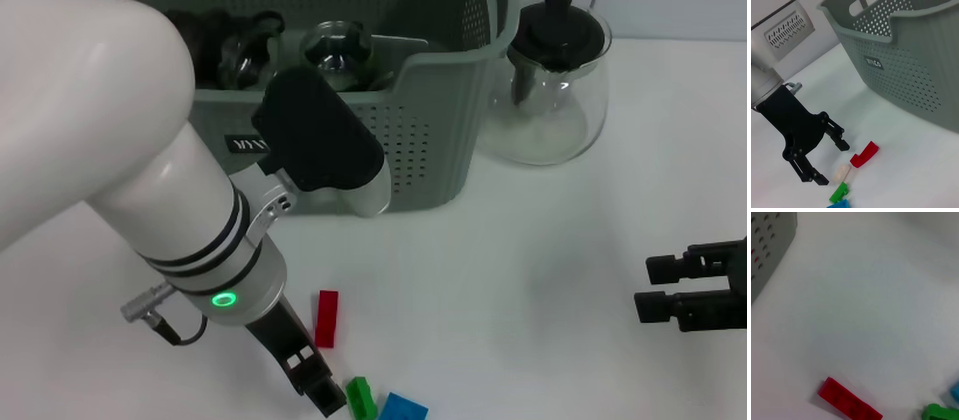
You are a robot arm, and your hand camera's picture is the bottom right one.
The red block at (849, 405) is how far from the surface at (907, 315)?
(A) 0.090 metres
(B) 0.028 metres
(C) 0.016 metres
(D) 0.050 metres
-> A
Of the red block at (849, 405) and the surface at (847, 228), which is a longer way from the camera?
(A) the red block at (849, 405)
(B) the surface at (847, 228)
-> B
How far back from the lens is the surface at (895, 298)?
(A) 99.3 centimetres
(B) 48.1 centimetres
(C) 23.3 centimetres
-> C
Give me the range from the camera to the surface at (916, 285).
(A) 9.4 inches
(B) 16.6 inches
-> A
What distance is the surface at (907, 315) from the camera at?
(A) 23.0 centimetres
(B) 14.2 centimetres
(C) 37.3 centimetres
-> A
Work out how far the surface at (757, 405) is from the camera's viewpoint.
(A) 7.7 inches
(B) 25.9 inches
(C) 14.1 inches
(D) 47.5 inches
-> A
